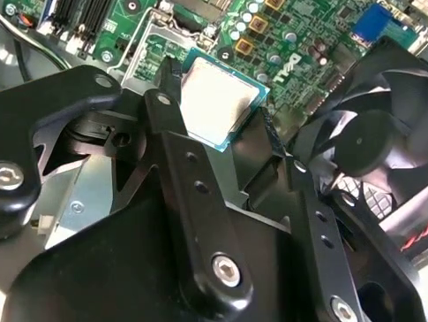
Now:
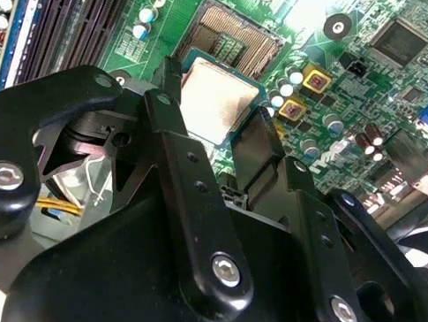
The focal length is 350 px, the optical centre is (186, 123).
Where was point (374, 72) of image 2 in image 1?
out of view
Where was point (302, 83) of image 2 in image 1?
[264, 2]
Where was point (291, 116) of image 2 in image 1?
[258, 29]
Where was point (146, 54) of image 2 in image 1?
out of view
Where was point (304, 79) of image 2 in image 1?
out of view
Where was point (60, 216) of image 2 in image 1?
hidden
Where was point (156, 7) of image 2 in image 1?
out of view
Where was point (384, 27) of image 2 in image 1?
out of view
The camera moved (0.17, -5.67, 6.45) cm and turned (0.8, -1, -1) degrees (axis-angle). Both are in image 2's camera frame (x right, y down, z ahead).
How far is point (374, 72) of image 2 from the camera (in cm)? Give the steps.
Same point in image 1: out of view, so can't triangulate
Depth ~ 16.8 cm
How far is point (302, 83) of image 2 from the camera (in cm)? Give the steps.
Same point in image 1: (264, 2)
Lens distortion: small
Corrected for the turn = (264, 2) rotated by (-0.8, 1, 1) degrees = (272, 8)
Shift in y = 8 - 83 = -75 px
Pixels from centre = 8 - 123 = -115 px
Depth = (focal length * move down - pixels from centre * move ahead) / shift = (350 * (-5.67) - (-115) * 6.45) / (-75) = (-1984.5 - (-741.75)) / (-75) = -1242.75 / (-75) = 16.6 cm
